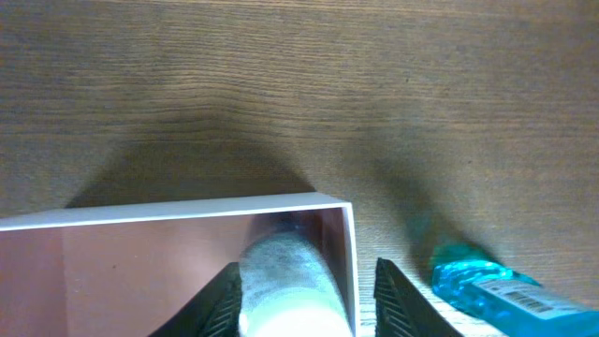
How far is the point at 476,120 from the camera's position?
0.259 meters

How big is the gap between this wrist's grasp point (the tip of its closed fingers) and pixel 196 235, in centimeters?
15.7

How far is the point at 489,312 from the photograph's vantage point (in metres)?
0.193

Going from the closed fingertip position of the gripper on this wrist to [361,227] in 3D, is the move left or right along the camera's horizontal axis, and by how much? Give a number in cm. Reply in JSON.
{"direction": "right", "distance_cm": 5.3}

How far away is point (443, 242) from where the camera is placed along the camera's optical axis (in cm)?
25.3

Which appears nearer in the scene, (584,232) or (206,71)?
(206,71)

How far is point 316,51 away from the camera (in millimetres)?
245

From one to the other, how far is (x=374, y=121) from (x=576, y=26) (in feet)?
0.683

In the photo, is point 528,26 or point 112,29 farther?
point 528,26

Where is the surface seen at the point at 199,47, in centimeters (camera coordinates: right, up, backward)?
(-7.5, 9.3, -23.5)

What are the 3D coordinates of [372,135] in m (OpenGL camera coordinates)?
(0.061, 0.026, -0.248)

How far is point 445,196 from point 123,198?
256 millimetres

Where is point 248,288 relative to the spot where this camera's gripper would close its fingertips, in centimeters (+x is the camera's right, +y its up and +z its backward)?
(-1.9, -1.4, -2.8)

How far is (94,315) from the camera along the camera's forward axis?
0.222m

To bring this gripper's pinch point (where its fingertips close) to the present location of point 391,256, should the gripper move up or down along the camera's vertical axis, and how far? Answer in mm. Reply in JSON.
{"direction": "down", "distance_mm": 38}

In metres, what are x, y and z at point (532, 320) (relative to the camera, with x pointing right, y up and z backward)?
(0.128, -0.083, -0.164)

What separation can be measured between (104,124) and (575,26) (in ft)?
1.338

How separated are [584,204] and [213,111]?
33.1 centimetres

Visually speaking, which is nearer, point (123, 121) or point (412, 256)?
point (123, 121)

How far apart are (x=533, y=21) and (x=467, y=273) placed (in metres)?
0.228

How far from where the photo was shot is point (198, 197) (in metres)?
0.232

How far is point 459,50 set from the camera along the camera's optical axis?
258 mm

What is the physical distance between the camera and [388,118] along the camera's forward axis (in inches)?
9.84

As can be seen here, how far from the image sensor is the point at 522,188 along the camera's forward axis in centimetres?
26.2

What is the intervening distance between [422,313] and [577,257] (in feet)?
1.000
